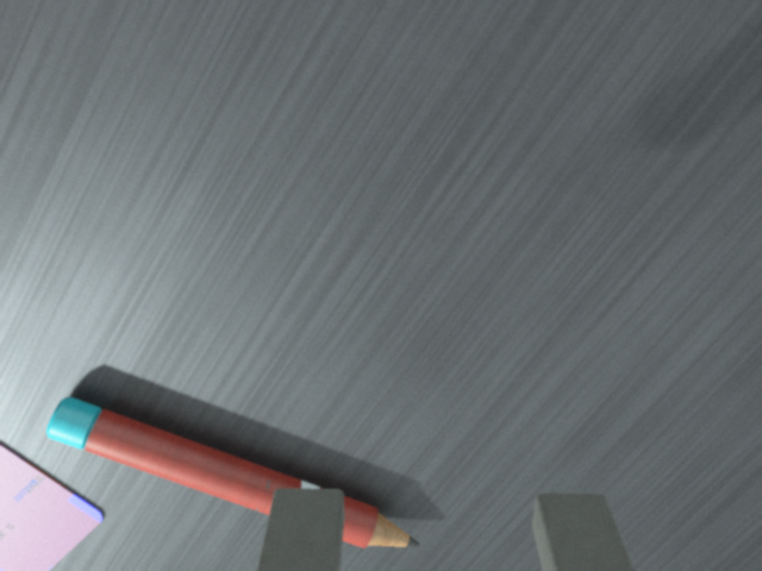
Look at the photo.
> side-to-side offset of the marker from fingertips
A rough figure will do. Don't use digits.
Six centimetres left.
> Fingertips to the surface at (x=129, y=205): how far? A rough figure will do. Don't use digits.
Ten centimetres.
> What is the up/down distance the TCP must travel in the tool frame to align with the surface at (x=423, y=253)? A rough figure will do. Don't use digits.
Three centimetres up.
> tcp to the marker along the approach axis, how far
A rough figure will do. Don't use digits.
Five centimetres.
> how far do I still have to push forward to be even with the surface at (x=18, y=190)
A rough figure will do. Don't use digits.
Six centimetres.
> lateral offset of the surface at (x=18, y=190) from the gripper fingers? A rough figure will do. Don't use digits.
Ten centimetres left.
